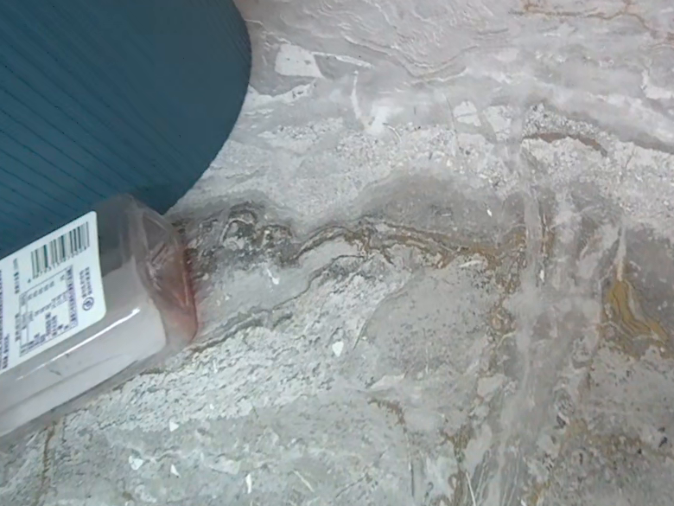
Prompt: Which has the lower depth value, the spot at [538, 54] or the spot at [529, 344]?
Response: The spot at [529, 344].

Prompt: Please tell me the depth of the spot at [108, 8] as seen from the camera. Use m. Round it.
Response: 0.25 meters.

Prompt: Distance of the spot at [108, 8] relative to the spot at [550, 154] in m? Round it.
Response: 0.19 meters.

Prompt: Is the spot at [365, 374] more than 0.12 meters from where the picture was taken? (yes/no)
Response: Yes.

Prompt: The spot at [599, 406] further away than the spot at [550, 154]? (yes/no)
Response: No.

